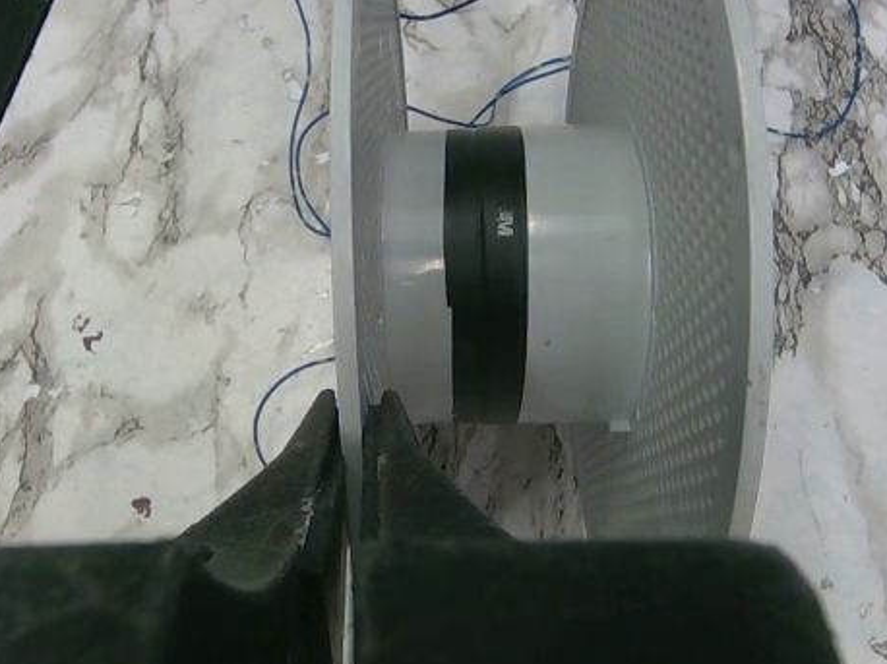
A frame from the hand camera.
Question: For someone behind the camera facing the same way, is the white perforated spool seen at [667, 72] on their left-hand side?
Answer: no

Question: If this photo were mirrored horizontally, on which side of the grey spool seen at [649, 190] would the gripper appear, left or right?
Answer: right

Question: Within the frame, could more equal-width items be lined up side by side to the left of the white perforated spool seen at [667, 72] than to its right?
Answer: yes

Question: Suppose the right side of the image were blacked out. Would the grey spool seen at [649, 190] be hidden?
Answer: yes

